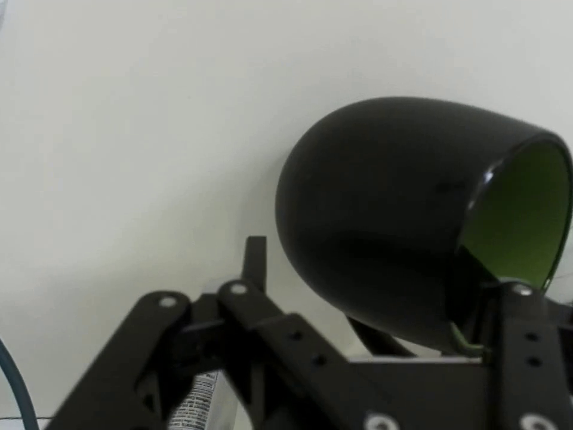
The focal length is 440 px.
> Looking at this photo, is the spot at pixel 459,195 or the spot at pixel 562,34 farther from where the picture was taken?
The spot at pixel 562,34.
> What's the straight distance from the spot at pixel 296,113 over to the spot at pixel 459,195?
12.7 cm.
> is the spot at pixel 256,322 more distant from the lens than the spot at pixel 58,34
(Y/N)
N.
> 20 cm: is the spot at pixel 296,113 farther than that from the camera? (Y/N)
Y.
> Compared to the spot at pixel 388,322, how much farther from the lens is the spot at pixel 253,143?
8.6 cm.
